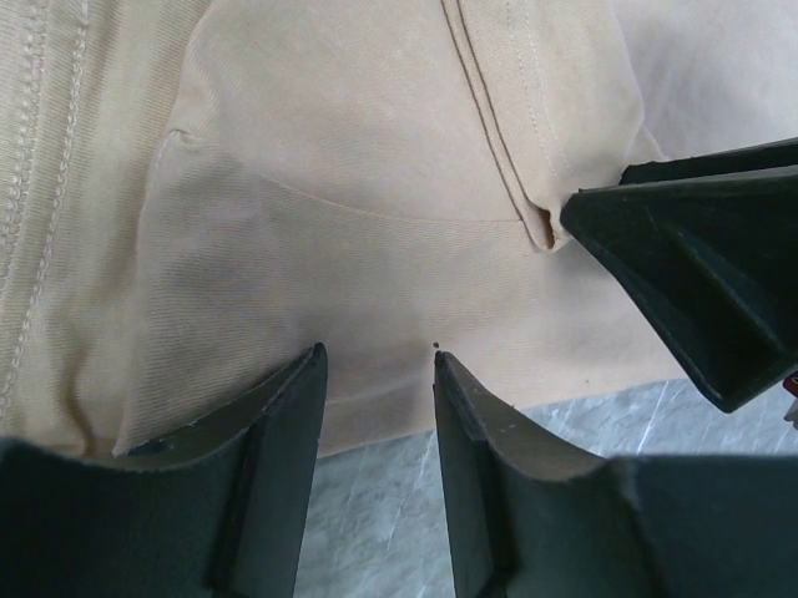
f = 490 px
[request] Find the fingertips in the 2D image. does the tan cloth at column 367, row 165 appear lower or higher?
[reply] higher
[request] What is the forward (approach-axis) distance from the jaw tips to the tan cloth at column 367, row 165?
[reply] 4.4cm
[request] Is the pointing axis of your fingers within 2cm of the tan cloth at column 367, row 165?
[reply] no
